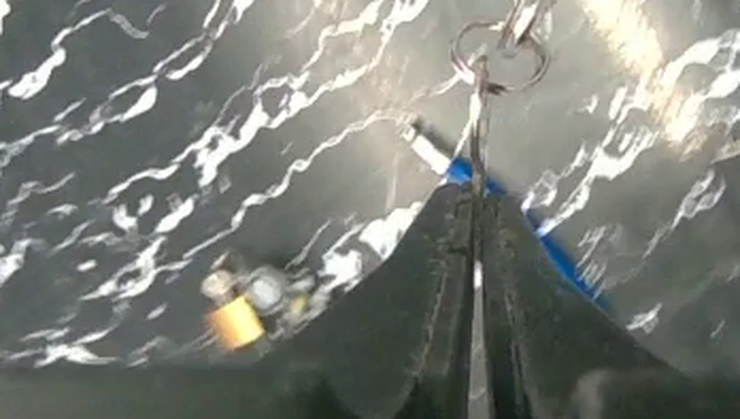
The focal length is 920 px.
Ranking pixel (105, 237) and pixel (462, 169) by distance from the camera, which comes out farther? pixel (105, 237)
Ranking pixel (434, 309) and pixel (600, 164) by distance from the camera, which comes out farther? pixel (600, 164)
I'd like the distance from the camera to pixel (704, 3). (Unit: inches) 16.2 in
Work out how far pixel (664, 101) is from the camera's viewpoint. (Unit: inches) 17.0 in
i need the depth for pixel (630, 132)
(Unit: inches) 17.5 in
Not the pixel distance, the real one: how far is pixel (600, 164) from pixel (462, 169) in inches? 3.0 in
